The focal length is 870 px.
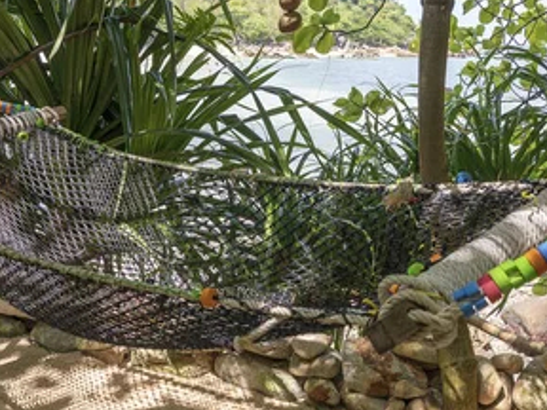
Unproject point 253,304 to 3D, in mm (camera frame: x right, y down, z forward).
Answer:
(-28, 140, 1233)

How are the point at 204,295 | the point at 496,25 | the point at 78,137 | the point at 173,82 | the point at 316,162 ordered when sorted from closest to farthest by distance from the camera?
1. the point at 204,295
2. the point at 78,137
3. the point at 173,82
4. the point at 316,162
5. the point at 496,25

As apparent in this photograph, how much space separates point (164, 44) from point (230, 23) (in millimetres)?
170

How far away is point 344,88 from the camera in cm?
233

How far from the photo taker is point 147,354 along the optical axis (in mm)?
1891

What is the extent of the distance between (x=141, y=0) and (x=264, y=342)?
0.80m

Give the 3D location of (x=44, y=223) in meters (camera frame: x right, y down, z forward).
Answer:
(-0.40, 0.03, 1.52)

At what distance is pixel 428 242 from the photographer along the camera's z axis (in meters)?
1.40

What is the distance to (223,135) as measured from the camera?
2014mm

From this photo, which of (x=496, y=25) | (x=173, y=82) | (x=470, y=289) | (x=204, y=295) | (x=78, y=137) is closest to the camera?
(x=470, y=289)

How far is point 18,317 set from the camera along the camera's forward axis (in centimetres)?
204

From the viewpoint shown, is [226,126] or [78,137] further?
[226,126]

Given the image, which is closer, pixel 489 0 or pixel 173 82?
pixel 173 82

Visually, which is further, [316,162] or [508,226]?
[316,162]

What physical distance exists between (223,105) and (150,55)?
24cm

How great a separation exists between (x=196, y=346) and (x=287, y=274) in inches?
7.5

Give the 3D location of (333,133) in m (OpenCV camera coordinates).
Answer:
(0.15, -0.18, 2.12)

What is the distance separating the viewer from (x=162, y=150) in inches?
72.3

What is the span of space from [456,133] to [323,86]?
0.46 m

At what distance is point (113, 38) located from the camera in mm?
1695

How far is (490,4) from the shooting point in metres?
2.37

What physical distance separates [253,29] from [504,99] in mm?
717

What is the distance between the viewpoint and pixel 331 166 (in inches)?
80.9
